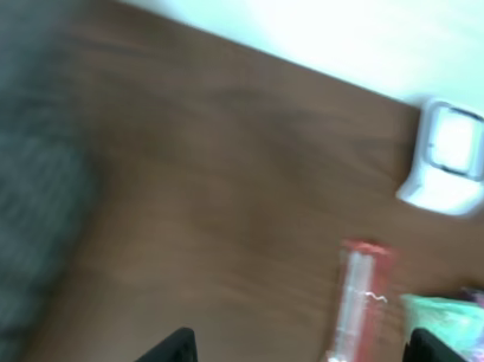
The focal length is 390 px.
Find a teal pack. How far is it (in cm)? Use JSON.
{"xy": [456, 320], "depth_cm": 42.6}
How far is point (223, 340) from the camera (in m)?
0.400
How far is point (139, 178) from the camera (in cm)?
43.6
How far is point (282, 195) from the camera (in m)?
0.476
